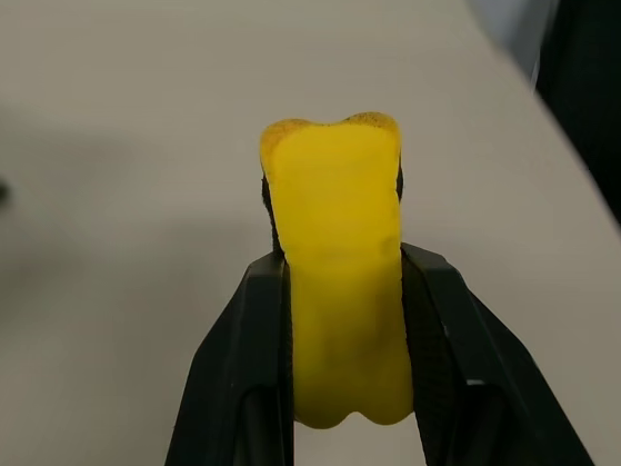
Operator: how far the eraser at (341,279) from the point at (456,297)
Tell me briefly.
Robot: Roughly 22 millimetres in a straight line.
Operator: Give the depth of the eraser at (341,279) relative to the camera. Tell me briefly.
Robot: 87 millimetres or so.
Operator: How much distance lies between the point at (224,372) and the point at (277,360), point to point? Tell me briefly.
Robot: Somewhere around 8 millimetres.
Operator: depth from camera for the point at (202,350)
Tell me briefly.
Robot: Around 69 millimetres.
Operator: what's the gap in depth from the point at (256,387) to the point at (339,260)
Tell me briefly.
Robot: About 25 millimetres further away.
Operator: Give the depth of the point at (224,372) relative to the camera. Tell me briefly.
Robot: Roughly 65 millimetres from the viewpoint.
